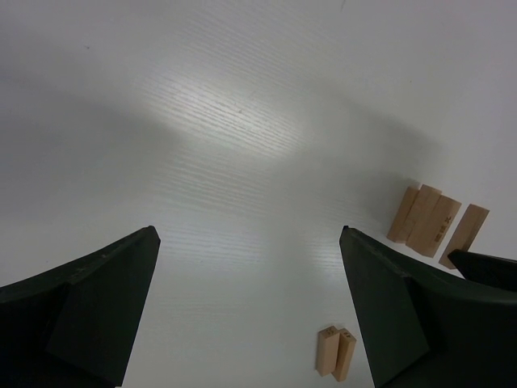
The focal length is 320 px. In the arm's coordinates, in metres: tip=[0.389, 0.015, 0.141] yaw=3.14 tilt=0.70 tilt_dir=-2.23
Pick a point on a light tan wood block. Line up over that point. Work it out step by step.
Light tan wood block: pixel (428, 197)
Going straight down, the gripper lands at: (179, 171)
Error right in the picture ≈ 0.291 m
Error up in the picture ≈ -0.066 m
Picture right, in the arm's axes = (cos(yaw), sin(yaw)) = (cos(3.14), sin(3.14)) = (-1.000, 0.002)
Picture up, in the arm's axes = (-sin(yaw), cos(yaw)) = (-0.002, -1.000)
Move = error right * picture right + error up * picture up = 0.291 * (-1.000, 0.002) + (-0.066) * (-0.002, -1.000) = (-0.291, 0.067) m
Goal = tip + move = (0.389, 0.015) + (-0.291, 0.067) = (0.098, 0.082) m
Distance to move = sqrt((-0.291)^2 + 0.067^2) = 0.299 m
Lined up to begin with (within 0.02 m)? 0.299 >= 0.02, so no
